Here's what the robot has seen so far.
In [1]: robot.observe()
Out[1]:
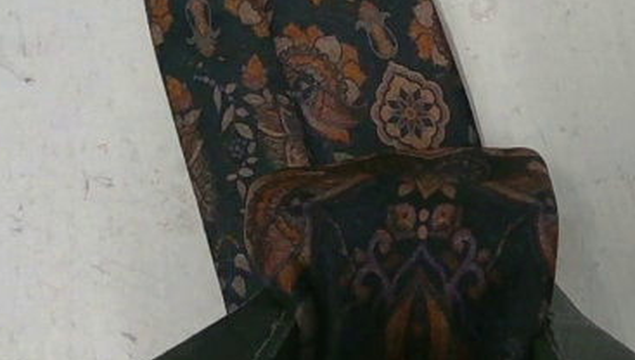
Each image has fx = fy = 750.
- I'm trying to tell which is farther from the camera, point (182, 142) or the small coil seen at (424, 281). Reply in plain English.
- I think point (182, 142).
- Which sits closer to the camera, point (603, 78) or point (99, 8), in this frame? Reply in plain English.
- Pretty sure it's point (603, 78).
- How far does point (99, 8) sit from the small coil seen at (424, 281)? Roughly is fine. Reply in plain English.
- Approximately 5 inches.
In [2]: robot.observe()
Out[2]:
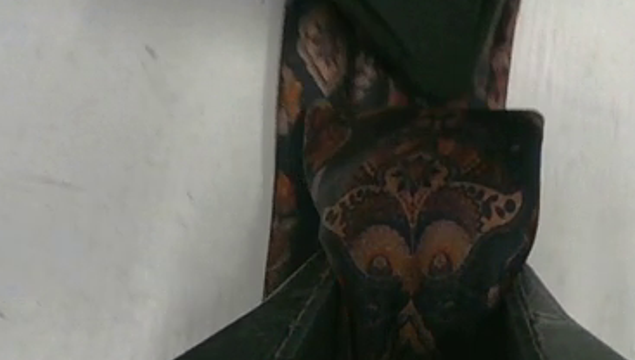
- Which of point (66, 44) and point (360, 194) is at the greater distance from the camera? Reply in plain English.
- Point (66, 44).
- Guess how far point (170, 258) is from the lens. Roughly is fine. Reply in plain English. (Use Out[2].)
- Its depth is about 7 inches.
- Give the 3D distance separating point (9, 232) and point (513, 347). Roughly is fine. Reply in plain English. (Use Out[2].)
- Straight line: 4 inches.
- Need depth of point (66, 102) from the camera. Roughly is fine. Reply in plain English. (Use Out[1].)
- Roughly 8 inches.
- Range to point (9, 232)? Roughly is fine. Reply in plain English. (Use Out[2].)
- I'd say 7 inches.
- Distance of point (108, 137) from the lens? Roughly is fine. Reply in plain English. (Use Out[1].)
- The camera is 7 inches from point (108, 137).
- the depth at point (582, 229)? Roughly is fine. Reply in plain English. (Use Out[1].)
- 6 inches, roughly.
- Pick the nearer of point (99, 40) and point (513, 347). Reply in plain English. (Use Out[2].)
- It's point (513, 347).
